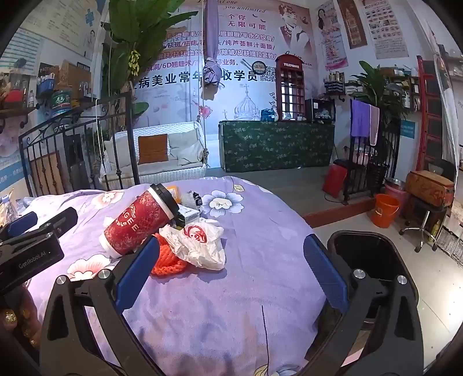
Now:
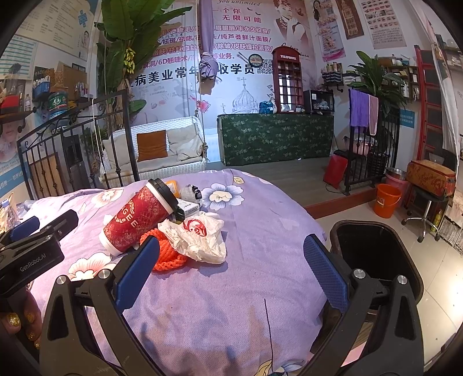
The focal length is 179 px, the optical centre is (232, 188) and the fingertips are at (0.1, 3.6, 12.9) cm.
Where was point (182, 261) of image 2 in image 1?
[182, 266]
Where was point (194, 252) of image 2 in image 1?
[195, 258]
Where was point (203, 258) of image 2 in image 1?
[203, 264]
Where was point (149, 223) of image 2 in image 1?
[149, 227]
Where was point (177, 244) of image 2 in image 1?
[178, 250]
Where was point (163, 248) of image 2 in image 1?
[163, 253]
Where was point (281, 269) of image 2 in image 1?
[279, 278]
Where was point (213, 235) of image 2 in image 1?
[213, 242]
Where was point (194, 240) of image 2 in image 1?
[194, 246]
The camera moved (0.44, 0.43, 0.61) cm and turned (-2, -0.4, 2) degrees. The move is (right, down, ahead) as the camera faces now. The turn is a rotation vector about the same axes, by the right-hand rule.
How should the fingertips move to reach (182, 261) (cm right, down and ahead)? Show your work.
Match in image 1: (182, 266)
Lens distortion: too large to triangulate
Estimated depth ≈ 25.3 cm
Right of the camera ≈ -7.8 cm
Down from the camera ≈ 11.4 cm
From the fingertips = (right, down, depth) - fingertips = (-7.8, 11.4, 25.3) - (0.1, 3.6, 12.9) = (-7.9, 7.8, 12.4) cm
Between the fingers? no
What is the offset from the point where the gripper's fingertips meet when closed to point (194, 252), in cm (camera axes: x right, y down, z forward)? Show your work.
Match in image 1: (195, 258)
Lens distortion: small
Without the rotation = (195, 258) rotated by (2, 0.4, -2) degrees = (199, 252)
Parallax in x = 199 - 194 = 5 px, too small to triangulate
Estimated depth ≈ 23.5 cm
Right of the camera ≈ -5.3 cm
Down from the camera ≈ 9.0 cm
From the fingertips = (right, down, depth) - fingertips = (-5.3, 9.0, 23.5) - (0.1, 3.6, 12.9) = (-5.4, 5.4, 10.6) cm
Between the fingers? no
